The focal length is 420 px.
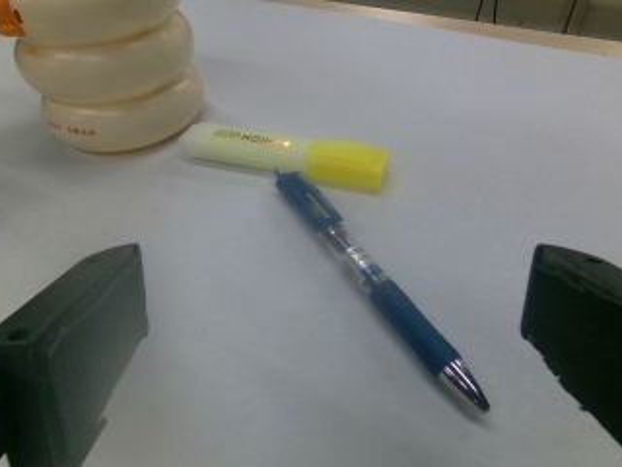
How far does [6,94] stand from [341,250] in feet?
1.051

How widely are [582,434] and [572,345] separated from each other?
73mm

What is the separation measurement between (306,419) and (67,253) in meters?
0.136

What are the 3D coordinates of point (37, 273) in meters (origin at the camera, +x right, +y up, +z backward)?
(-0.123, -0.018, -0.185)

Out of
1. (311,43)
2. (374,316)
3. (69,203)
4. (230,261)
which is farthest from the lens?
(311,43)

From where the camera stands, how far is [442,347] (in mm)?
142

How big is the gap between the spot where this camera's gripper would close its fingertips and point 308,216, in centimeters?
8.5

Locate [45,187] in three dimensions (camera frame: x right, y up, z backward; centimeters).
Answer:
(-15.1, 2.6, -23.3)

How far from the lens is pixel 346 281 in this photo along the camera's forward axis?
177 mm

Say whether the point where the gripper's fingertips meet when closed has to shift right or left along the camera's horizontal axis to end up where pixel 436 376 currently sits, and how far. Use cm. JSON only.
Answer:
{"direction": "right", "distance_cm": 3.7}

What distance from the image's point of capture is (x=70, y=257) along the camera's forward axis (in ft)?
0.627

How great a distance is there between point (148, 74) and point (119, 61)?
0.055 feet

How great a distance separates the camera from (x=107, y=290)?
7.4cm

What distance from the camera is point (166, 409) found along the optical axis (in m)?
0.139

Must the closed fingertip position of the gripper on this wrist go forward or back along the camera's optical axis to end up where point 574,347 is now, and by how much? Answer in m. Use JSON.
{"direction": "back", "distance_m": 0.032}

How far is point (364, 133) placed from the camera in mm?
263

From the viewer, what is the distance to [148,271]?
184 millimetres

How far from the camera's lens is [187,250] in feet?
0.634

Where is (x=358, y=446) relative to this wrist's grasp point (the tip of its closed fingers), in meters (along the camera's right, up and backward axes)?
(0.010, -0.059, -0.017)

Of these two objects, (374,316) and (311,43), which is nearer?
(374,316)

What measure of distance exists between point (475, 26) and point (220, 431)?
18.72 inches

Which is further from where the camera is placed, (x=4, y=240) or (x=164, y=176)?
(x=164, y=176)

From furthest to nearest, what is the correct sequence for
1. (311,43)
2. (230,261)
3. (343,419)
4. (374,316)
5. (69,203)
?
(311,43)
(69,203)
(230,261)
(374,316)
(343,419)

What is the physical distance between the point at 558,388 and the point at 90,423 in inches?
5.54

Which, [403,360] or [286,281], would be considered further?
[286,281]

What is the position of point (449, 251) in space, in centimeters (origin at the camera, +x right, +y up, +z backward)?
(6.1, -0.8, -18.8)

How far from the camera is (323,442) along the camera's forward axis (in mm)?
130
